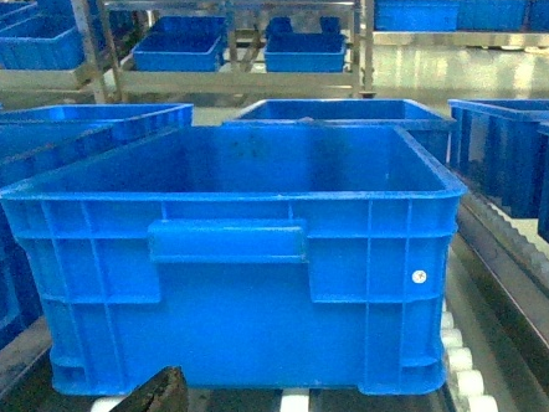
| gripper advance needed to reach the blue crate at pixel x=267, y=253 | 0.211 m. |
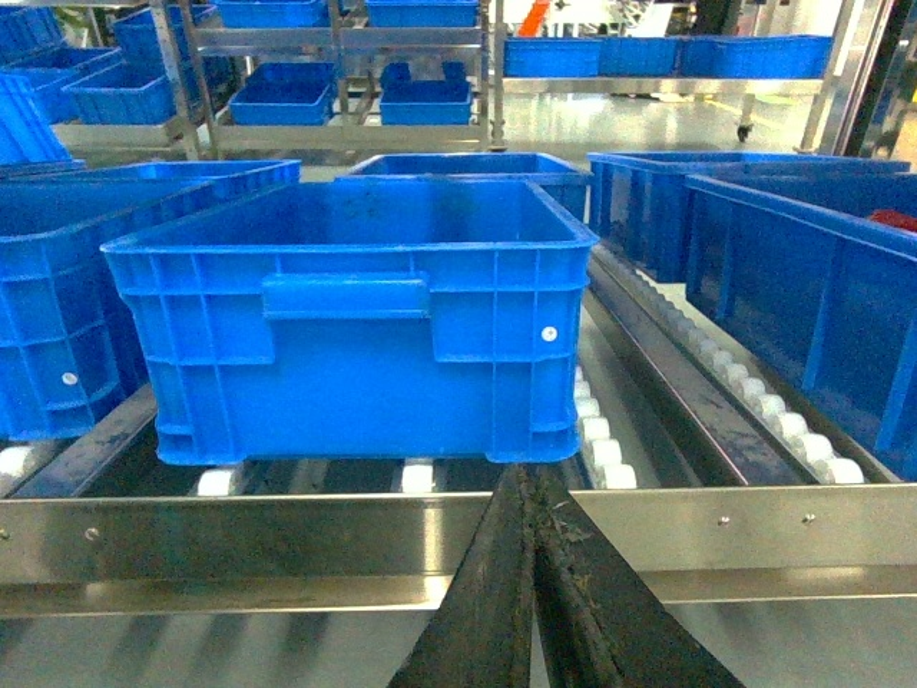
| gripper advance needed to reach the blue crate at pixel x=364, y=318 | 0.257 m. |
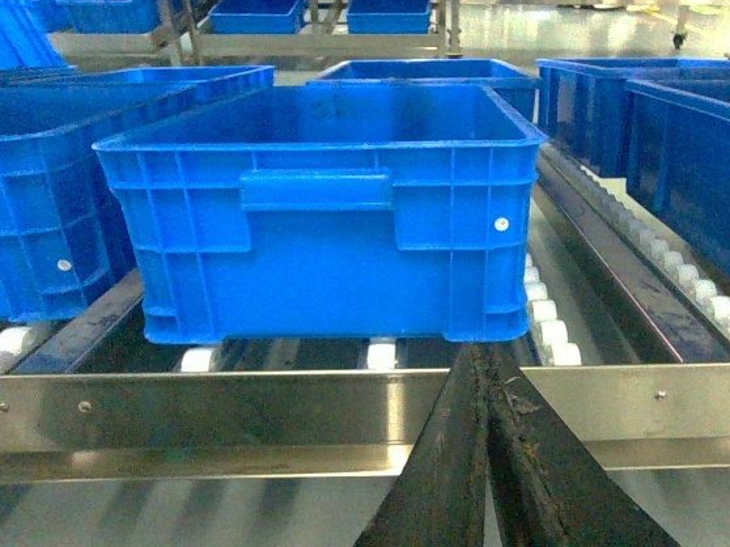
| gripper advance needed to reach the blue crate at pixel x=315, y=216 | 0.257 m. |
